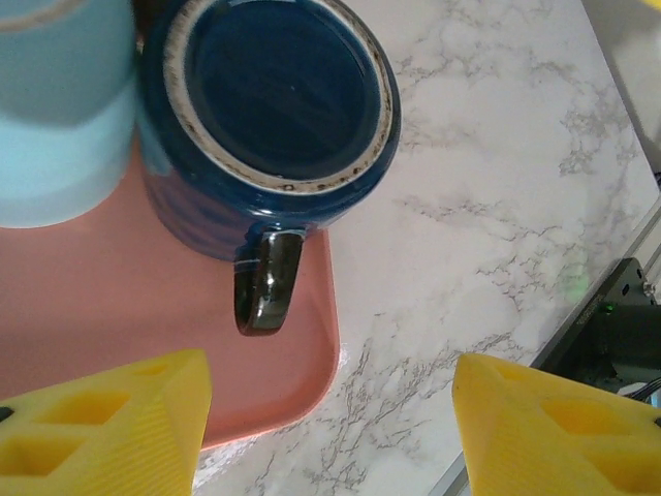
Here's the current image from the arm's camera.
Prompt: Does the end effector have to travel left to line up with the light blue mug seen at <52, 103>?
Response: yes

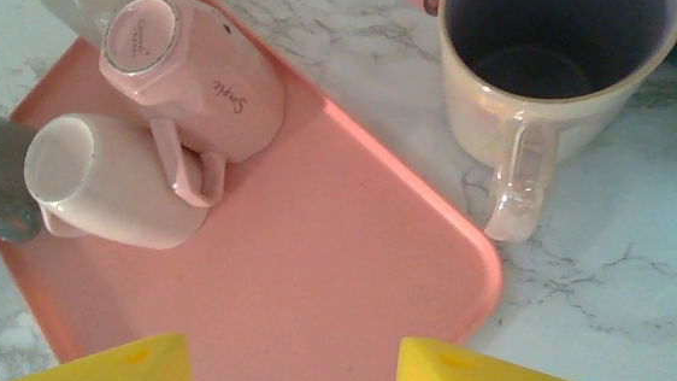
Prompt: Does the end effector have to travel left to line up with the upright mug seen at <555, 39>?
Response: no

